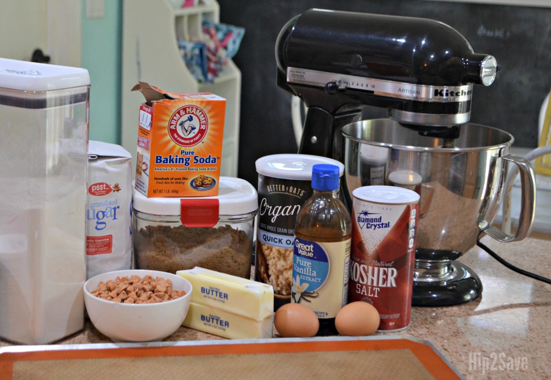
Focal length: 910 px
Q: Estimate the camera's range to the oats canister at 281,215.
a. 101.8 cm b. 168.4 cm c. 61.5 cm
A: a.
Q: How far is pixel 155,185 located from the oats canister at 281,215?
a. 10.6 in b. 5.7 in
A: b.
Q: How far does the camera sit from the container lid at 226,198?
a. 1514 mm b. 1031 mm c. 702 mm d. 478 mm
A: b.
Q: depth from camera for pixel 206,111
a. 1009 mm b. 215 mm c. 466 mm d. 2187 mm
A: a.
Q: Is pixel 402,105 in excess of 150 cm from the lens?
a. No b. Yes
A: a.
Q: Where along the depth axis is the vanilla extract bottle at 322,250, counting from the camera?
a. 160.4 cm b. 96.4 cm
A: b.
